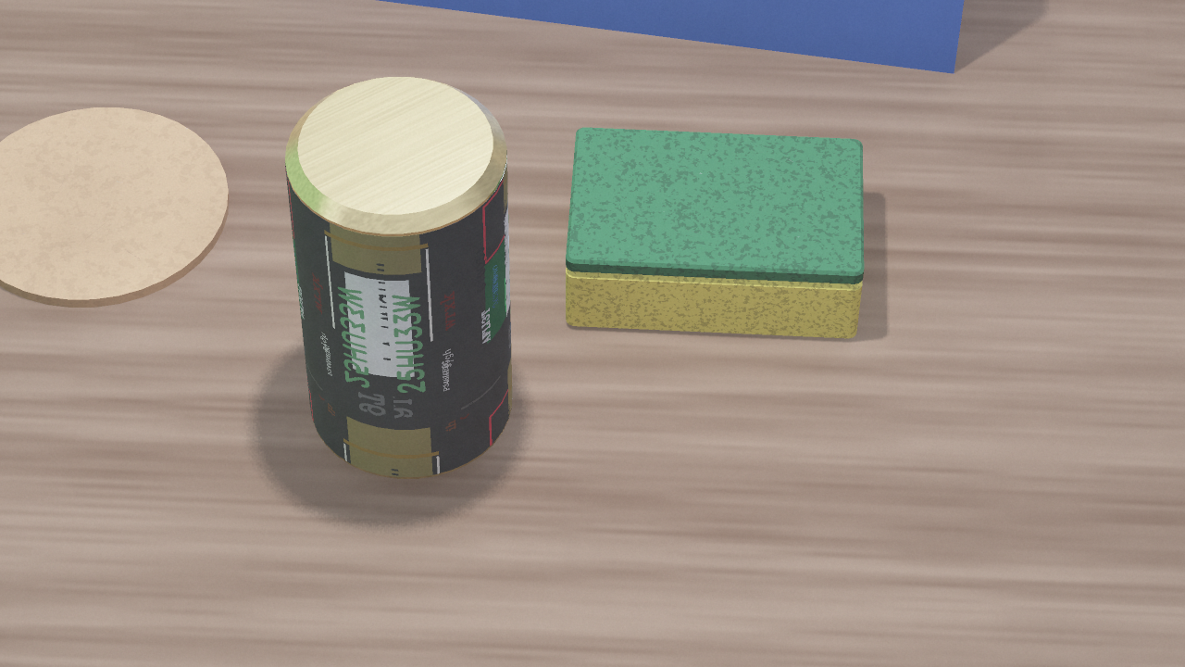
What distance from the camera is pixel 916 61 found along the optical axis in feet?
3.453

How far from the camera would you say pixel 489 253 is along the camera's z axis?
0.864 meters

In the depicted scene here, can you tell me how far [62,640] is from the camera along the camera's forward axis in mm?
884

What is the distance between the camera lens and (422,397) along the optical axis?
0.893 meters

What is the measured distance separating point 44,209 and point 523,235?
0.166m

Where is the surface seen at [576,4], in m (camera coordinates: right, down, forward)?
(-0.006, -0.121, 1.061)

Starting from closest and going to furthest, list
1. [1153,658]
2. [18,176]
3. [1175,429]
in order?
[1153,658]
[1175,429]
[18,176]

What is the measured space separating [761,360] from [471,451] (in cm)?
10.7

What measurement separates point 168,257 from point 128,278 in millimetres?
16

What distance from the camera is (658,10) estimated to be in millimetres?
1057

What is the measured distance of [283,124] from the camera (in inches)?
40.71

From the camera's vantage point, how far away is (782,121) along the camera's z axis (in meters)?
1.037

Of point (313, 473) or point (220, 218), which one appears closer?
point (313, 473)

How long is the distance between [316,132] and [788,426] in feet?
0.628

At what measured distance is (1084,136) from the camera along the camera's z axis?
103.3 centimetres

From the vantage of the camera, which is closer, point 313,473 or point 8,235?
point 313,473

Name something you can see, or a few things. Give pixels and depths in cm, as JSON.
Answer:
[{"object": "can", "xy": [403, 274], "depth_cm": 85.0}, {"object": "coaster", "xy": [106, 207], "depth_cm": 100.1}]

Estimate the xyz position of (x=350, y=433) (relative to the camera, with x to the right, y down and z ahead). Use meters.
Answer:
(-0.077, 0.032, 0.912)
